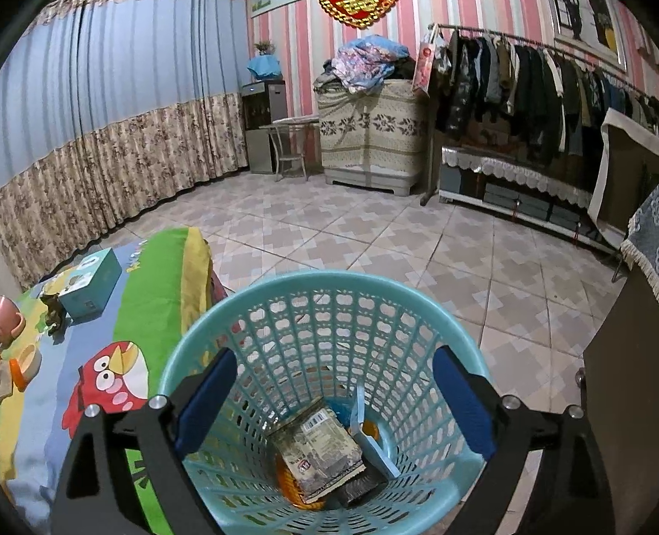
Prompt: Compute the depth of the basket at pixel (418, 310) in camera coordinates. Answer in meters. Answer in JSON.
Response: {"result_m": 0.23}

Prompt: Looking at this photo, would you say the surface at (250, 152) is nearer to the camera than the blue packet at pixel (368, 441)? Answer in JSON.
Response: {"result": false}

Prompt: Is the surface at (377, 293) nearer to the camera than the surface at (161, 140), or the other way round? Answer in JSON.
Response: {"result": "surface at (377, 293)"}

